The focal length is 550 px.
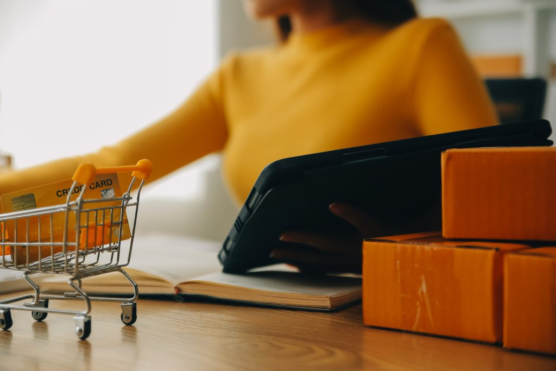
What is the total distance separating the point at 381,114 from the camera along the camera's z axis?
109cm

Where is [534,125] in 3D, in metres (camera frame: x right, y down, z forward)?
(0.28, -0.06, 0.59)

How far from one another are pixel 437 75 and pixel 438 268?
0.63 metres

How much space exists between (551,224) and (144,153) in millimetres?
787

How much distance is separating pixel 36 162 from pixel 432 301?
5.87 feet

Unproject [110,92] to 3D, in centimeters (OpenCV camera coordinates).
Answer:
(-66, -37, 217)

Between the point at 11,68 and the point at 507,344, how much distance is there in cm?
191

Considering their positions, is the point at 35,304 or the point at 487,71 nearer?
the point at 35,304

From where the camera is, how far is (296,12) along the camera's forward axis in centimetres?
127

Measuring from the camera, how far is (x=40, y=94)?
196 centimetres

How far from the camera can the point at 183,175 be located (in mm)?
2660

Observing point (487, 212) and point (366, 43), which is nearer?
point (487, 212)

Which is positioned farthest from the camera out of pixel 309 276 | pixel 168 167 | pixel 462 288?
pixel 168 167

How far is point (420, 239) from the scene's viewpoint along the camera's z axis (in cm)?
50

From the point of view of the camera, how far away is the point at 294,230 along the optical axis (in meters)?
0.63

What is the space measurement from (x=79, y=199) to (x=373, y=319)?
0.94 feet

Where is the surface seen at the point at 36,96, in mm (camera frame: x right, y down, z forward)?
(-861, -318, 1954)

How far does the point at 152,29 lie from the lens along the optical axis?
2.36 m

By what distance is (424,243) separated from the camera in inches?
18.7

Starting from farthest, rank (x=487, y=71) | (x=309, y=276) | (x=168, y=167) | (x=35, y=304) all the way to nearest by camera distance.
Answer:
(x=487, y=71) > (x=168, y=167) > (x=309, y=276) > (x=35, y=304)

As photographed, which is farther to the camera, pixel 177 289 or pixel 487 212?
pixel 177 289

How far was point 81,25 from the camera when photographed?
6.82 ft

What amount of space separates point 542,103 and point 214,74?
92 cm
